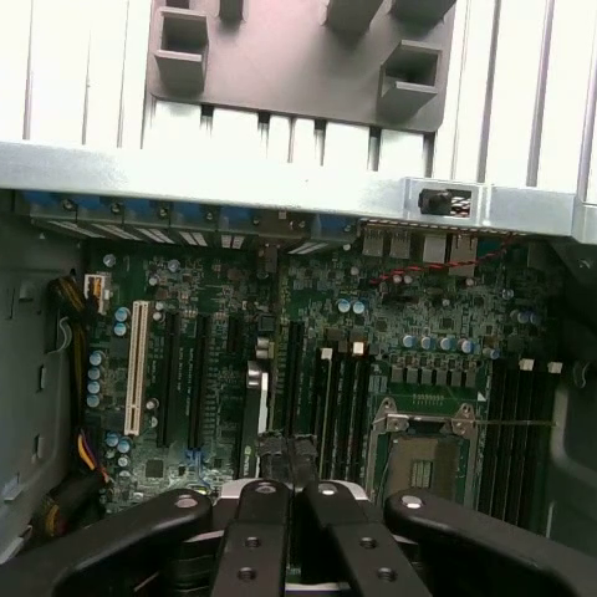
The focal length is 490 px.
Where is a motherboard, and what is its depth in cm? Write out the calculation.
Location: (365, 347)
Endpoints: (88, 372), (554, 366)
Span in the image = sqrt((554 - 88)^2 + (372 - 366)^2) = 466 px
Physical span ≈ 30.7 cm
Distance from the camera = focal length * physical span / span in the image = 490 * 30.7 / 466 = 32.3 cm
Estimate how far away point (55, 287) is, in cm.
25.2
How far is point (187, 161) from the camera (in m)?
0.17
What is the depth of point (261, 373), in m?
0.26
